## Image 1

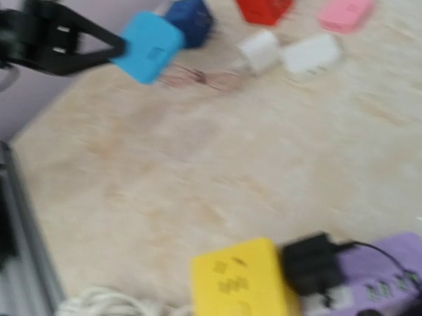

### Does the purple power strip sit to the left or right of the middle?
right

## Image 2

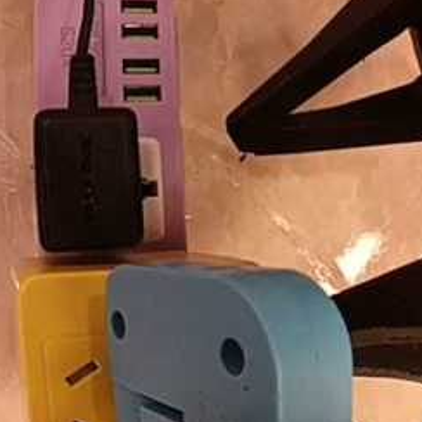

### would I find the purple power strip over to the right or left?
left

